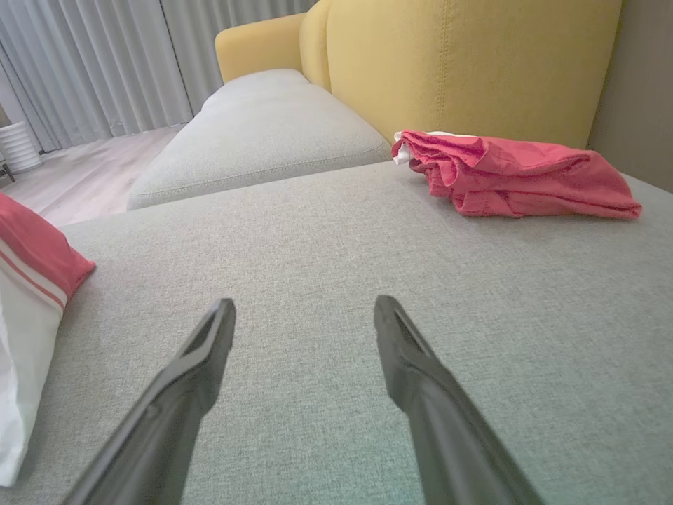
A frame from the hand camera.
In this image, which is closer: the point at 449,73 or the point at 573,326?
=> the point at 573,326
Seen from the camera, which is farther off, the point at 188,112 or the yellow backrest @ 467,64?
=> the point at 188,112
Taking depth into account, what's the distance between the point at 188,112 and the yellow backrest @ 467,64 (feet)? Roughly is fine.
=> 12 feet
